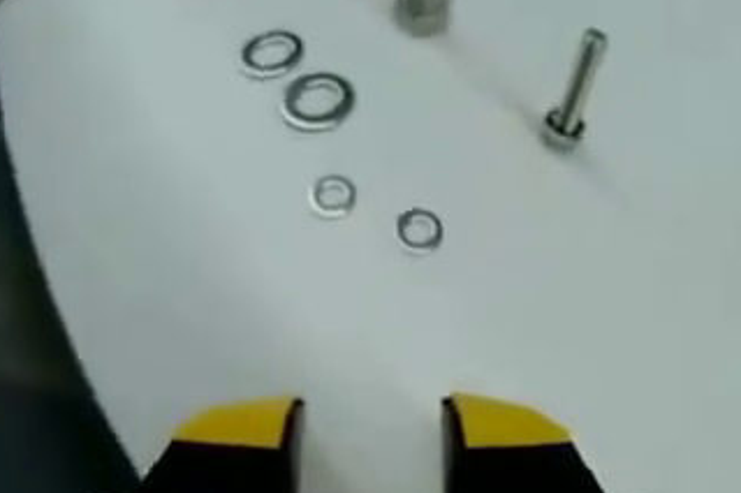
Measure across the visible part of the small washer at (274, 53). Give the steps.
Real span ≈ 3.3 cm
Opposite edges: (241, 59), (301, 49)
Span in the image = sqrt((301 - 241)^2 + (59 - 49)^2) = 61 px
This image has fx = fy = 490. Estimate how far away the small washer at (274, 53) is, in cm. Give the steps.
Depth = focal length * real span / span in the image = 490 * 3.3 / 61 = 26.5 cm
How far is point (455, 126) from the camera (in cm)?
21.9
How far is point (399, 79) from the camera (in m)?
0.24
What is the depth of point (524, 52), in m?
0.24
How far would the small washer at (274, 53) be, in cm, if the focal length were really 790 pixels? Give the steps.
Depth = focal length * real span / span in the image = 790 * 3.3 / 61 = 42.7 cm
